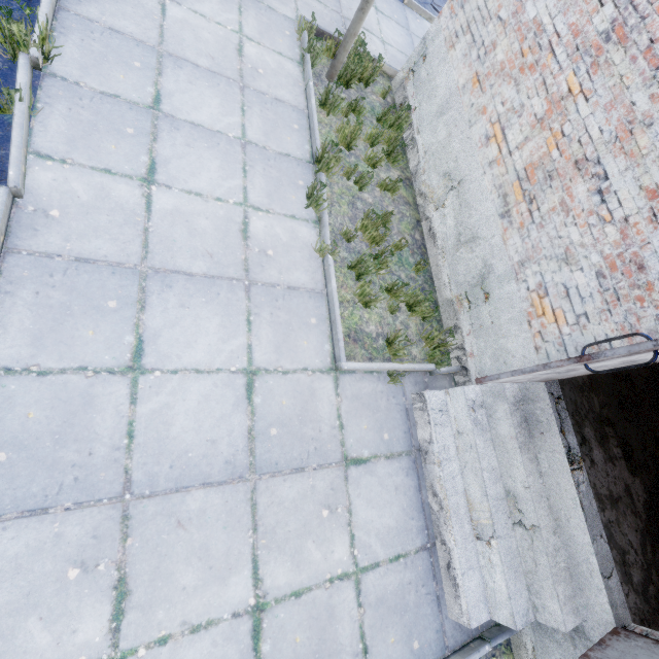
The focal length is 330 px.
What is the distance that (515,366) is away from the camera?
4016 mm

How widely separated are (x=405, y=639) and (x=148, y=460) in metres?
3.05

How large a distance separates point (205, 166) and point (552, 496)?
211 inches

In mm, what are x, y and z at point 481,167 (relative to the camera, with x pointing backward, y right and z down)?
(-4609, 2125, -2269)

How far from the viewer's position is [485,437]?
385 cm

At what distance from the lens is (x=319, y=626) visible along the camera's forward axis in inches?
116

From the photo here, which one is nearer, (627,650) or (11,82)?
(627,650)

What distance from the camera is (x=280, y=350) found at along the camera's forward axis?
11.8 feet

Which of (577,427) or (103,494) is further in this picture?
(577,427)

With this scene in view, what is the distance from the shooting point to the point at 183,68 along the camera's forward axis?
4.13 metres

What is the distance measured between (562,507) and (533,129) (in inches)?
171

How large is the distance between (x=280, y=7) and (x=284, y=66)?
1.39 m

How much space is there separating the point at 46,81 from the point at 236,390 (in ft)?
11.8

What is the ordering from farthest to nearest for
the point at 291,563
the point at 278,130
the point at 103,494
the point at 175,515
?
the point at 278,130 > the point at 291,563 > the point at 175,515 > the point at 103,494

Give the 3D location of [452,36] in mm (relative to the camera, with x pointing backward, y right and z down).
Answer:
(-5219, 1949, -4640)

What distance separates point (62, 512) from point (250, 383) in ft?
5.45

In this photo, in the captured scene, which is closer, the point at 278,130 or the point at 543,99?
the point at 543,99

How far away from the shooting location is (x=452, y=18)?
17.2 feet

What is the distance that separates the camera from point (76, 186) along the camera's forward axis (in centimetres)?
309

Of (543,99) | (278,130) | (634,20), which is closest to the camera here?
(634,20)

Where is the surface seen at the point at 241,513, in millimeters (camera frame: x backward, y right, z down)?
(-2916, -779, 1627)

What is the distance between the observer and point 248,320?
351 cm

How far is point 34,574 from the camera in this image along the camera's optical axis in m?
2.21
